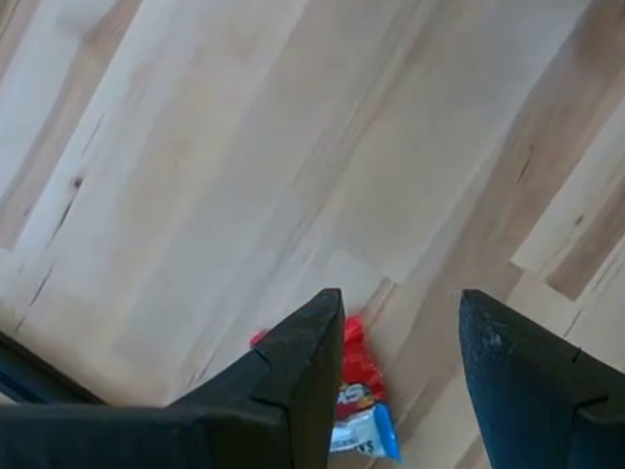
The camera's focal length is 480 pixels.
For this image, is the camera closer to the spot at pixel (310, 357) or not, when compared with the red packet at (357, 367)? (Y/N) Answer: Y
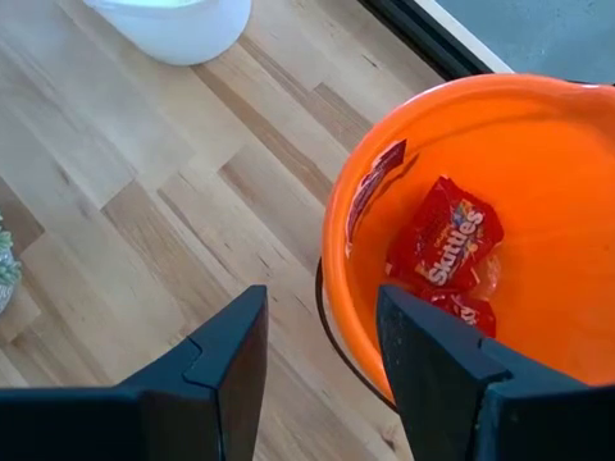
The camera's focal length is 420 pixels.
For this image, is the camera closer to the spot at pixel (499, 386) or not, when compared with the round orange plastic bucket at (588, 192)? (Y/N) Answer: Y
